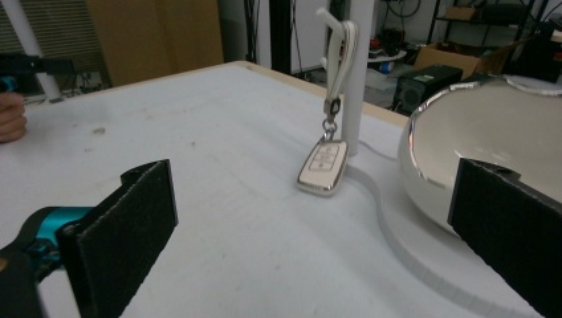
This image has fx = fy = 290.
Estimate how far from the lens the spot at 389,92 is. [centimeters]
228.1 cm
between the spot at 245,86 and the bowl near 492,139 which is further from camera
the spot at 245,86
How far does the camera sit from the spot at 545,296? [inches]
2.5 in
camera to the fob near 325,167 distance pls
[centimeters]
30.6 cm
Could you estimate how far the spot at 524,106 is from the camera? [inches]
8.8 in
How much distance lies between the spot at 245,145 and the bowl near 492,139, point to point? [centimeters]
26.3 cm
